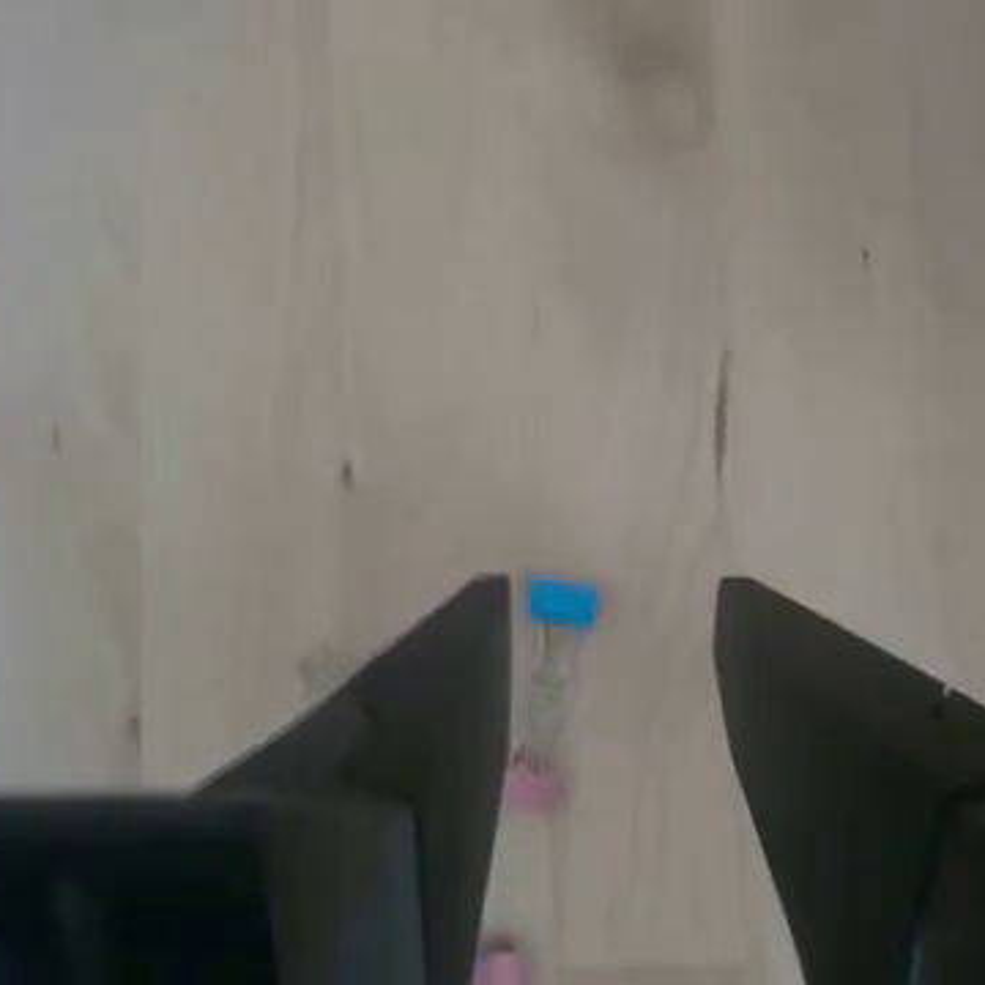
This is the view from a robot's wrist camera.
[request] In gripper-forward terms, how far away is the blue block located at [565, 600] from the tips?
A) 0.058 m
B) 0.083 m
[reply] B
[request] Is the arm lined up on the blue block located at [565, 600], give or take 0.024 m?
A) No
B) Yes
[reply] A
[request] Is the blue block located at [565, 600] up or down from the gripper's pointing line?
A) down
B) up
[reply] A
